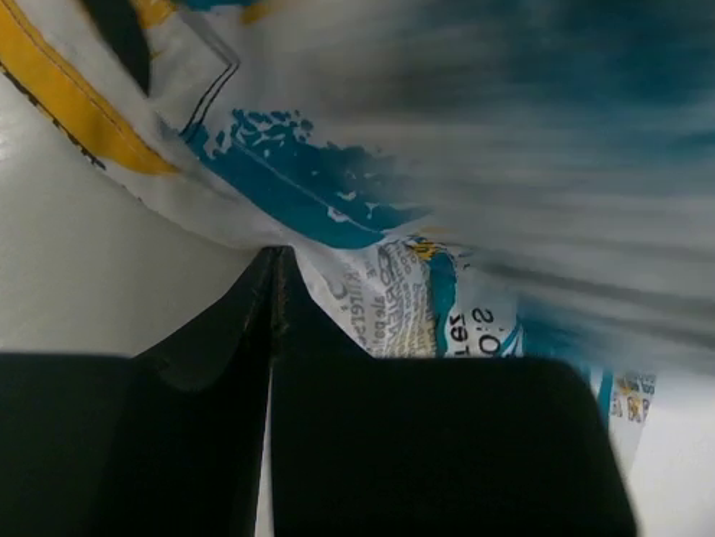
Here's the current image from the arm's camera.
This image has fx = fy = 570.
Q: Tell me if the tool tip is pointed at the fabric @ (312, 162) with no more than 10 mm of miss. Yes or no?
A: No.
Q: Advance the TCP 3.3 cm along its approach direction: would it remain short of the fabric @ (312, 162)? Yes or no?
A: No.
